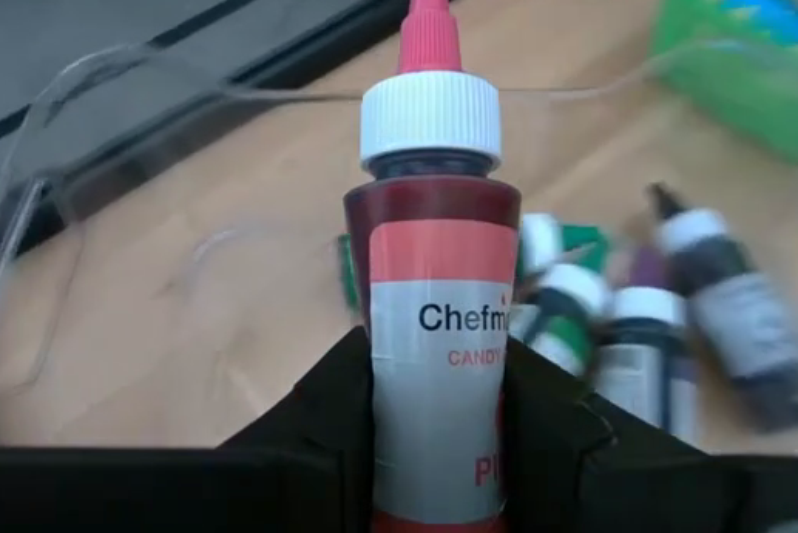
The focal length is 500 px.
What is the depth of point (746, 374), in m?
0.200
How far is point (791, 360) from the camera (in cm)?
19.3
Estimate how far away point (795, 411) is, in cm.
18.7
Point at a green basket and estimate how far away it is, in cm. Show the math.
Location: (774, 93)
Edge pixels: (734, 127), (780, 46)
Size in the image = √((780 - 734)² + (127 - 46)²) = 93 px
Actual size ≈ 4.7 cm
Distance from the camera = focal length · actual size / size in the image = 500 · 4.7 / 93 = 25.3 cm
